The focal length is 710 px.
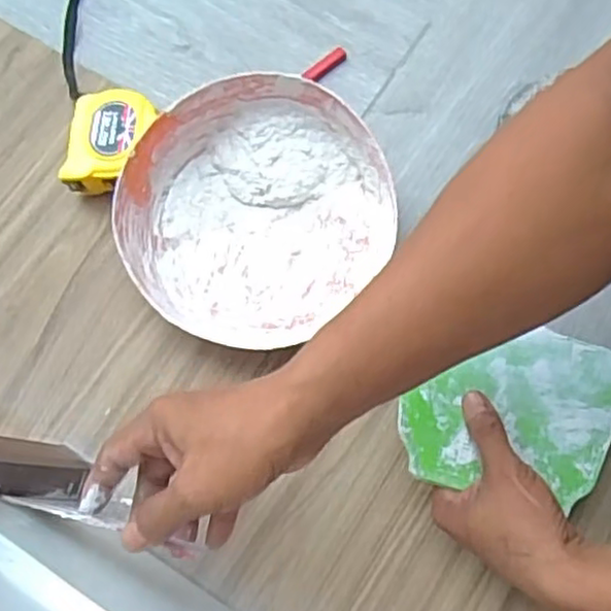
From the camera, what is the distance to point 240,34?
0.639 meters

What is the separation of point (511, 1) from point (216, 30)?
0.265 m

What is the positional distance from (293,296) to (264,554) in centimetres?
19.8

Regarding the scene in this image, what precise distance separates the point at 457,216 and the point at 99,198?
35.5 cm

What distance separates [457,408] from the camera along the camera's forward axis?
495 millimetres

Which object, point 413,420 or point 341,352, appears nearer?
point 341,352

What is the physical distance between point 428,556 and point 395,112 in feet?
1.185

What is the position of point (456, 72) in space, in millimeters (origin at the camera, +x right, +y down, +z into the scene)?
(133, -203, 620)

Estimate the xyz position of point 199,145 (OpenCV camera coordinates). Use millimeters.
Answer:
(-88, -132, 597)

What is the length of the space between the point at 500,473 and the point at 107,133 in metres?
0.392

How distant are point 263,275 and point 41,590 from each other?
11.62 inches

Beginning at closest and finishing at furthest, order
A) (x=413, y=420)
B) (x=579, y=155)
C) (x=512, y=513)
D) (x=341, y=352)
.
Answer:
1. (x=579, y=155)
2. (x=341, y=352)
3. (x=512, y=513)
4. (x=413, y=420)

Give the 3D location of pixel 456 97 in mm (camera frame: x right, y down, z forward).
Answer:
(131, -179, 611)

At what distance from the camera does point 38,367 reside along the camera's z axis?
573 millimetres

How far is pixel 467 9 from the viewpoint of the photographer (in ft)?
2.083

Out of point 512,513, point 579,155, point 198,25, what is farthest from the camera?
point 198,25

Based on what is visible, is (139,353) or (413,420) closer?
(413,420)

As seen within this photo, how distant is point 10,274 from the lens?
591 mm

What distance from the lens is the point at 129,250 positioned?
1.767 ft

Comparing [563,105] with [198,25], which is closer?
[563,105]

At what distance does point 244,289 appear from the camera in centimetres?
57.7

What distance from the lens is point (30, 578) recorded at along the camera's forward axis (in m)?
0.354

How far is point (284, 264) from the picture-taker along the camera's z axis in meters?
0.582
